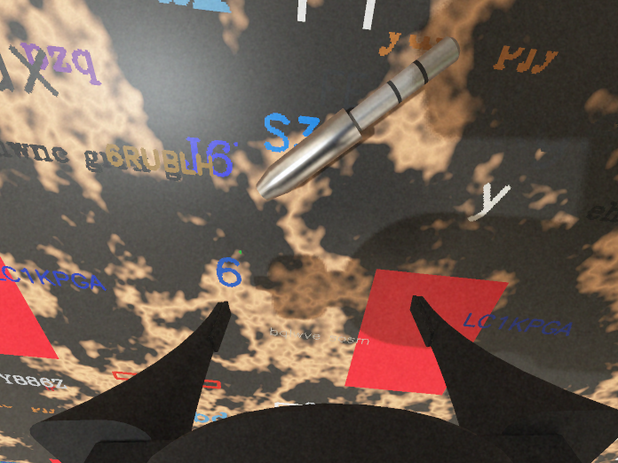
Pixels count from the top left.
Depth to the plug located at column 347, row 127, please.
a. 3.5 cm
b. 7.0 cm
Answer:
b.
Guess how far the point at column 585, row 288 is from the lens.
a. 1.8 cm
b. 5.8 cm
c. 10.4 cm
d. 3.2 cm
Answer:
c.
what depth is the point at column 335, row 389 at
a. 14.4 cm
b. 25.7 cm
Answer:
a.
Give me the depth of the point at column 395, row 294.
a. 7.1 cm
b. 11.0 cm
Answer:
b.
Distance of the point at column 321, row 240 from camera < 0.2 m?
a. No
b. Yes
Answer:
b.
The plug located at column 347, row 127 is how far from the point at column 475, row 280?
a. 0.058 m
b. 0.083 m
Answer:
b.
